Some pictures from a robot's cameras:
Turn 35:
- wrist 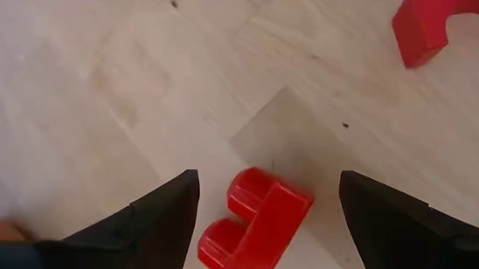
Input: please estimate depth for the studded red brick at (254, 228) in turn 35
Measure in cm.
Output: 13.1
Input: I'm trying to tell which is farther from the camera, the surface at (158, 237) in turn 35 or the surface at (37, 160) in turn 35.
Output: surface at (37, 160) in turn 35
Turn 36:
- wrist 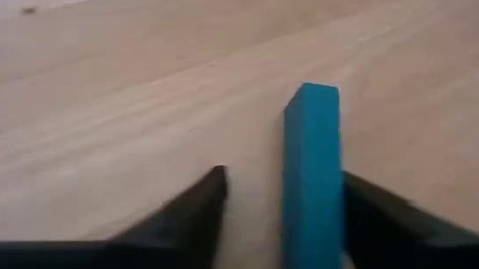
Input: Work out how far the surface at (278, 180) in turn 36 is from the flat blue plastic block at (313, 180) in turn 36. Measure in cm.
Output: 2.2
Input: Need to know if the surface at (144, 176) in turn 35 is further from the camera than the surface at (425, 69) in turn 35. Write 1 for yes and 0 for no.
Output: 1
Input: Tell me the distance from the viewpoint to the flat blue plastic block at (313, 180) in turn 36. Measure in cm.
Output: 8.4
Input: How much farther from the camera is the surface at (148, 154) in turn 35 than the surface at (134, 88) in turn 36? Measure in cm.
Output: 7.7
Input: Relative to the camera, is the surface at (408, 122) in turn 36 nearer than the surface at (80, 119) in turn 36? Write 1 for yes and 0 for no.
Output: 0
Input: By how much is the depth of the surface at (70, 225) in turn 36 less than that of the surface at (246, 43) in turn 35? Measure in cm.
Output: 8.4
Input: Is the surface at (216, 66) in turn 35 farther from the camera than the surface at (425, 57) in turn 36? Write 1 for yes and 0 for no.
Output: 1
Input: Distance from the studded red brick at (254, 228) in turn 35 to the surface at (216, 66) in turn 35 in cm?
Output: 9.9
